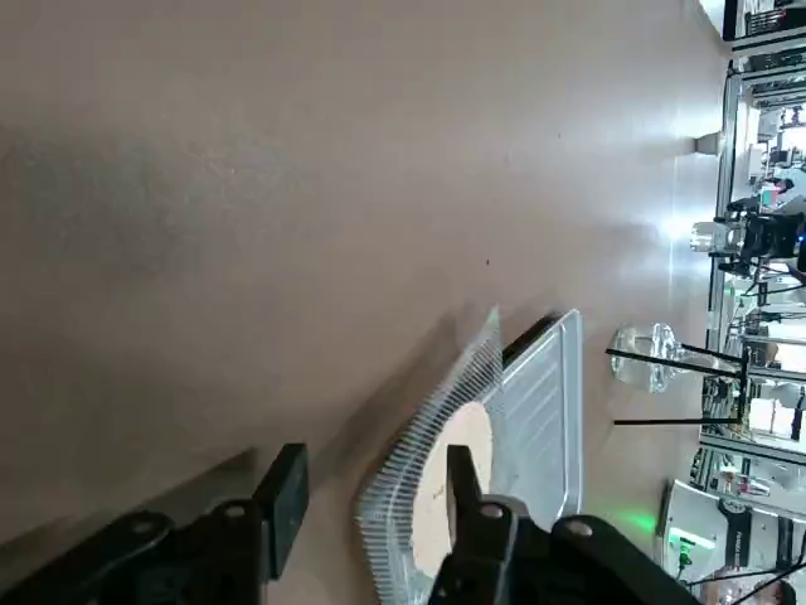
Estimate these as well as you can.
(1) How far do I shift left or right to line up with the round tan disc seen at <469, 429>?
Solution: 3.8cm right
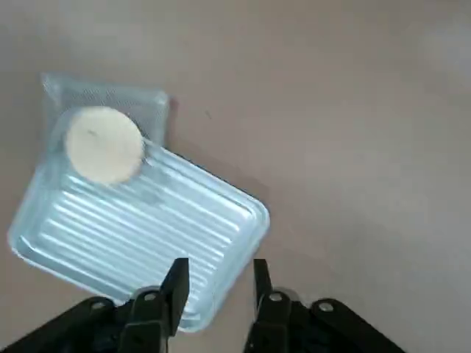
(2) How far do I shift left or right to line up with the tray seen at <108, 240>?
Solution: 15.1cm left
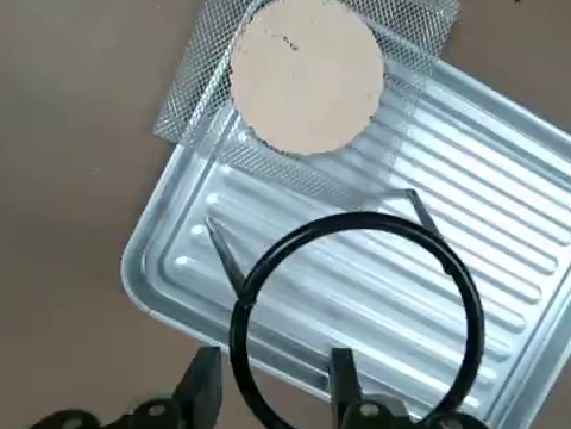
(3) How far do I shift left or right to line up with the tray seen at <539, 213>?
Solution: 14.8cm right
